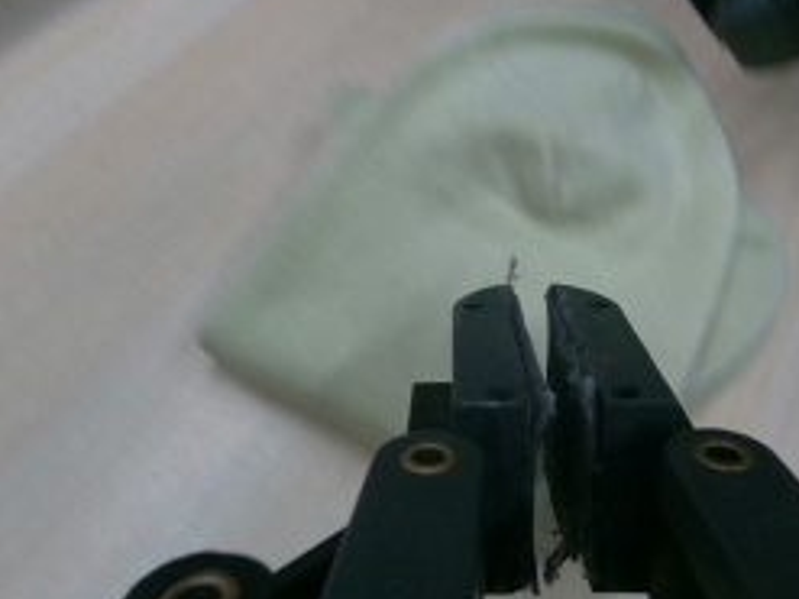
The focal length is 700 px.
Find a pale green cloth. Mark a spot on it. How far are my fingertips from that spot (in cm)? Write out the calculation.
Where the fingertips would meet: at (535, 341), depth ≈ 11.4 cm
Pale green cloth: at (535, 153), depth ≈ 13.0 cm
Forward = object depth − fingertip depth = 13.0 − 11.4 = 1.6 cm
Right of the fingertips ≈ 0.1 cm
Down from the fingertips ≈ -3.4 cm
Straight-line distance = √(forward² + right² + down²) = √(1.6² + 0.1² + (-3.4)²) = 3.8 cm
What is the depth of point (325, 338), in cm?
12.3
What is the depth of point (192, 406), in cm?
12.8
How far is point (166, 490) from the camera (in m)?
0.121
